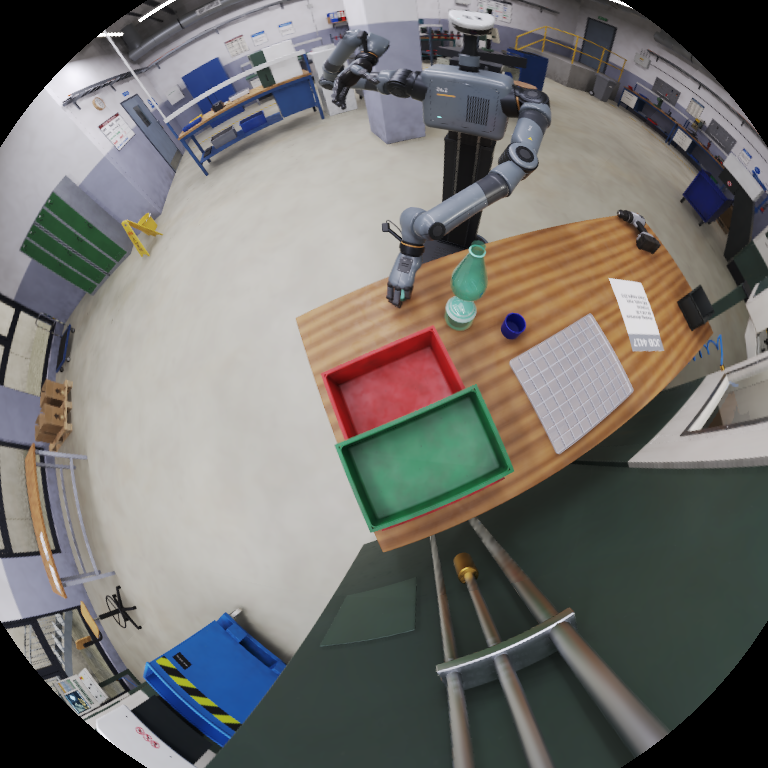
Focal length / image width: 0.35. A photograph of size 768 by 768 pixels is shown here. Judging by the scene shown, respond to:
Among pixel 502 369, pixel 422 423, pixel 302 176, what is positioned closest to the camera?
pixel 422 423

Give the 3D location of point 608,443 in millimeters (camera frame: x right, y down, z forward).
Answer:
(1021, 271, 920)

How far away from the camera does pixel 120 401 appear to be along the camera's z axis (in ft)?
6.122

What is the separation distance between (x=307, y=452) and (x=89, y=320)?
14.771 ft

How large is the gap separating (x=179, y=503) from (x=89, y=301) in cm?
431.4

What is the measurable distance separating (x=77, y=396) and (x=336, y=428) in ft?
14.537

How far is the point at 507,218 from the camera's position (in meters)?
1.763

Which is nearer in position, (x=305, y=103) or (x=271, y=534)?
(x=271, y=534)

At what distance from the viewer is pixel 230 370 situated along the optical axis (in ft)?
5.683

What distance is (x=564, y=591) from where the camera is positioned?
13.42 inches

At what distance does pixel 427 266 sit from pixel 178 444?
2118mm

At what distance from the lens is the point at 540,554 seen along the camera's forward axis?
52.6 cm

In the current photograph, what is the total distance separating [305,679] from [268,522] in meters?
1.334

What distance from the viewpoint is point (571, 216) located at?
171.9cm

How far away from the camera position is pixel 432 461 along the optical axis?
570mm

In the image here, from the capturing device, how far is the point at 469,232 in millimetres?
1302

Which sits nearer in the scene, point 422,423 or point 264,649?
point 422,423

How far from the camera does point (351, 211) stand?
1940mm

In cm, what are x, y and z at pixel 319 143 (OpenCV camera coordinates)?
(-79.4, -296.0, 235.4)

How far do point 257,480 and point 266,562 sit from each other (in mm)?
572

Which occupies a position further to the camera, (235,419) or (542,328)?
(235,419)

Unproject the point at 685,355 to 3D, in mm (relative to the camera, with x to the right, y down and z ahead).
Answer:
(1245, -118, 615)

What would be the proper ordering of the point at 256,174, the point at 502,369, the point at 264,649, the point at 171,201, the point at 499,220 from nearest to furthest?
the point at 502,369, the point at 264,649, the point at 499,220, the point at 256,174, the point at 171,201
